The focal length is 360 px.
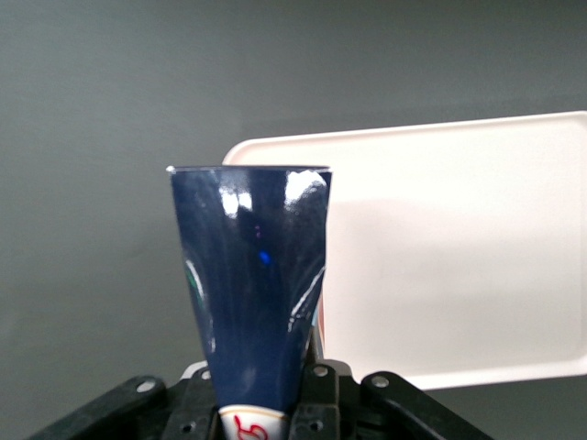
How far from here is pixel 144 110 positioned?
0.989ft

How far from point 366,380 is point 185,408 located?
54 millimetres

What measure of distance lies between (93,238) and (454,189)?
12.73 inches

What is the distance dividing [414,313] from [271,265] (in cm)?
27.6

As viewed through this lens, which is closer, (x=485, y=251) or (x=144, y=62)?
(x=144, y=62)

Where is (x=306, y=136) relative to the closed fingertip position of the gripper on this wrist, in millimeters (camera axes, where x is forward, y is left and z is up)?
(140, -21, 128)

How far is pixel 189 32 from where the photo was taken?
0.295m

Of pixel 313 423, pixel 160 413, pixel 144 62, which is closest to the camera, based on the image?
pixel 313 423

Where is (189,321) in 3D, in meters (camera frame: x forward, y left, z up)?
(0.325, 0.098, -0.088)

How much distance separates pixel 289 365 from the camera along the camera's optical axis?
0.091 m

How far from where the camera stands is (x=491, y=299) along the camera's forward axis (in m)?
0.328

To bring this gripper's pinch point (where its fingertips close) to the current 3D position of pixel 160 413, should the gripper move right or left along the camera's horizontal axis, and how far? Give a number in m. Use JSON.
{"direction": "left", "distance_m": 0.028}

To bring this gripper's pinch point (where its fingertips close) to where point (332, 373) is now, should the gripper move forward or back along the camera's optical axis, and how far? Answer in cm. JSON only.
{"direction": "back", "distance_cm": 4.8}

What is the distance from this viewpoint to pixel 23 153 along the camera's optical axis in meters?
0.304

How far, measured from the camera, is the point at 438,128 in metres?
0.307

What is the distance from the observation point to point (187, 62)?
298 millimetres

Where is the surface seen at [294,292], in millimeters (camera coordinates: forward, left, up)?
(90, 0, -17)

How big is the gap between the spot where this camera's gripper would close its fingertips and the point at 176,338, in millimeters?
197

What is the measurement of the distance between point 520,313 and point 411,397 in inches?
11.50

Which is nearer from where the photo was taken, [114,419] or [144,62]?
[114,419]

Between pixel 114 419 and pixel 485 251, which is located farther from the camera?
pixel 485 251

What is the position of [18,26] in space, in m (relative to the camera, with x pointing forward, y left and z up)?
(0.291, 0.227, 0.163)

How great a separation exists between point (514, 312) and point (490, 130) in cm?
16.9

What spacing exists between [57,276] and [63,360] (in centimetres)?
8.0

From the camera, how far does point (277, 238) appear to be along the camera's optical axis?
87 mm

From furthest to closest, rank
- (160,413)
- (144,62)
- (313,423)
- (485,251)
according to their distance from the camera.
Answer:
(485,251)
(144,62)
(160,413)
(313,423)

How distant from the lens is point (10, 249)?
314mm
